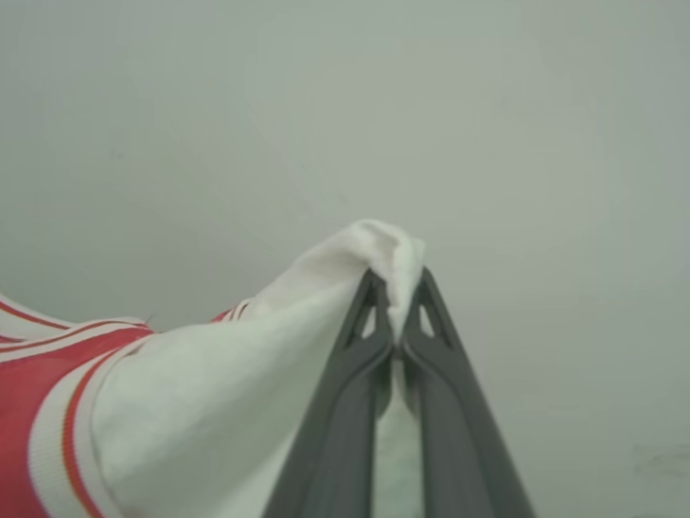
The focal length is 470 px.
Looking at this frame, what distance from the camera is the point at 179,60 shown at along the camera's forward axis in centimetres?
52.2

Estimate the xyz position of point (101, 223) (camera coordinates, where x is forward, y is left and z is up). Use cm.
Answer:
(63.5, 31.6, 4.8)

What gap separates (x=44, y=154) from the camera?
62.7 cm

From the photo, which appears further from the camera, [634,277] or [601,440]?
[601,440]

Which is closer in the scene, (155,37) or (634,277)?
(634,277)

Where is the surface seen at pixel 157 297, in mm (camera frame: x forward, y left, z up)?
(647, 249, -51)

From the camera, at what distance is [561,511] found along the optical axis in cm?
55.9

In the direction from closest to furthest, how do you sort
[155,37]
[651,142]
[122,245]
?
[651,142] < [155,37] < [122,245]

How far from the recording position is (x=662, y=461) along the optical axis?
49.2 centimetres

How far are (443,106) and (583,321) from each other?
0.269 metres

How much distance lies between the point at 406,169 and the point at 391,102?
6.8 centimetres

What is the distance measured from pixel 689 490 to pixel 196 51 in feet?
2.461

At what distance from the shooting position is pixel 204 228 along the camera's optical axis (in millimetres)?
584

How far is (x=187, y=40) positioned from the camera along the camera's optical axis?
51.1cm

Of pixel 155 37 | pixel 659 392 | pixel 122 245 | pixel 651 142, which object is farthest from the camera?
pixel 122 245

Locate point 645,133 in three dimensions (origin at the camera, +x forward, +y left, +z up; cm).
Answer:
(39.5, -27.7, 11.7)

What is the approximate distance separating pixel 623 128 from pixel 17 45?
695 millimetres

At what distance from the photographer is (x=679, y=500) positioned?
1.645 ft

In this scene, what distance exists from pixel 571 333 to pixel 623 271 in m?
0.087

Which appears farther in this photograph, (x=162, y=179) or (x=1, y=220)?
(x=1, y=220)

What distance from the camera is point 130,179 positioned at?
0.597m

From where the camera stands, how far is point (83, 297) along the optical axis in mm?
694

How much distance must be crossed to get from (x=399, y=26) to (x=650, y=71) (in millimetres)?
233
